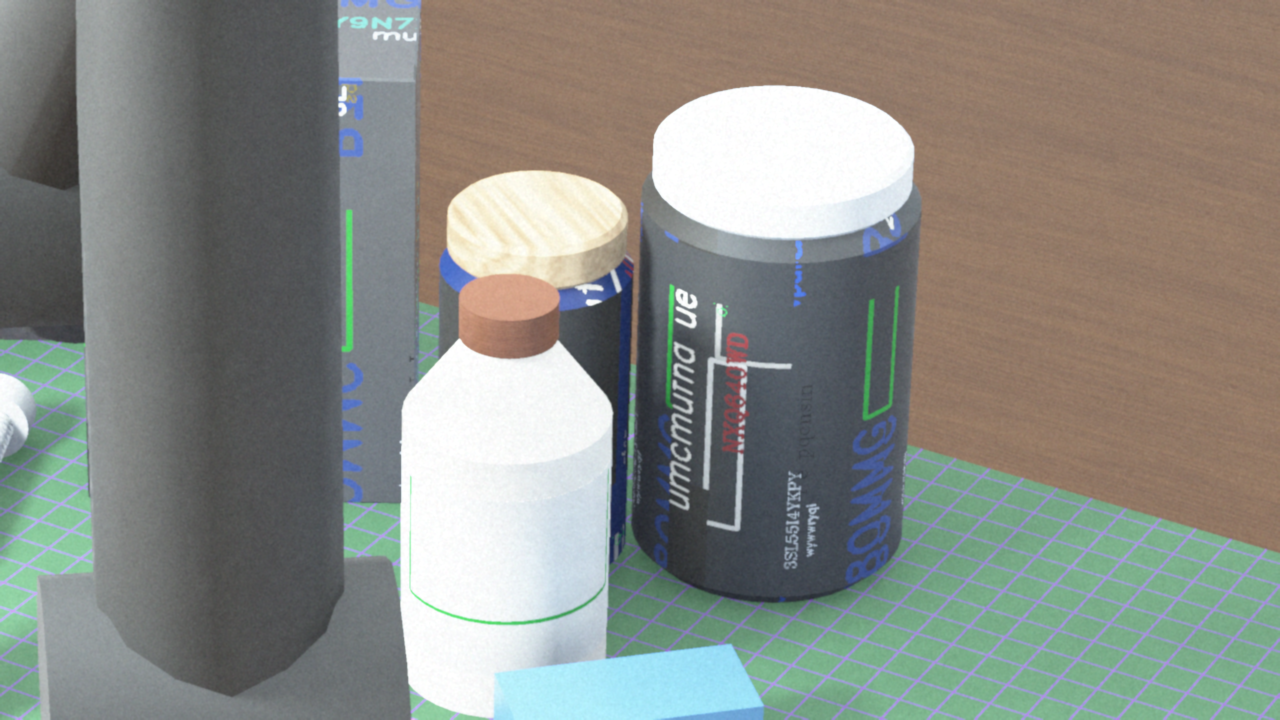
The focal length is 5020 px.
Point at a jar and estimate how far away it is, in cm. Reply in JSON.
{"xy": [775, 343], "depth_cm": 154.5}
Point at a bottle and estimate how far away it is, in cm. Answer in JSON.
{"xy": [503, 501], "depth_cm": 149.8}
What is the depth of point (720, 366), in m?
1.554
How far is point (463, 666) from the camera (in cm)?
152.8
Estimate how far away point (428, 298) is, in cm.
328.9
